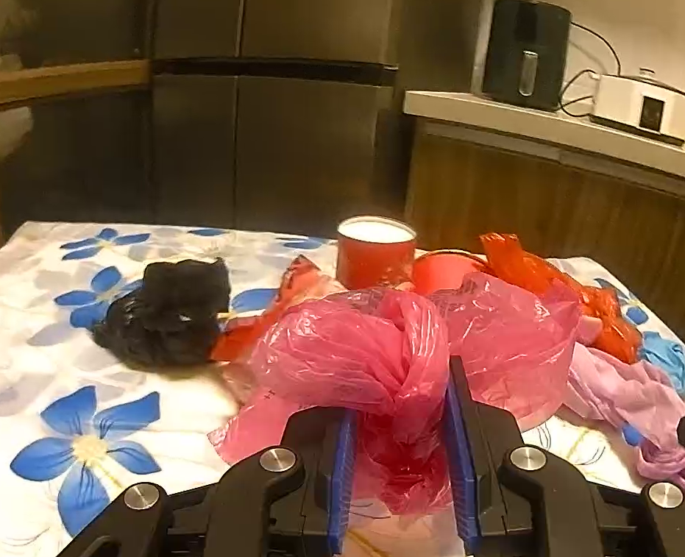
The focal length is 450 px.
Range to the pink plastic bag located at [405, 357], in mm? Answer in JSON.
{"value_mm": 107}
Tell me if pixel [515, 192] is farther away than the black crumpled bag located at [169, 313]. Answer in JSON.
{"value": true}
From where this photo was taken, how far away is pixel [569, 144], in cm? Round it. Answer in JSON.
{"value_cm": 77}
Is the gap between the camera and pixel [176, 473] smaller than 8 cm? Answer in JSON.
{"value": false}
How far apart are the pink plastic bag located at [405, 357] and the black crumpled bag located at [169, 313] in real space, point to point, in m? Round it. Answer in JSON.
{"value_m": 0.19}
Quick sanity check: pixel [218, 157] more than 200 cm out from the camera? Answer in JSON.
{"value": false}
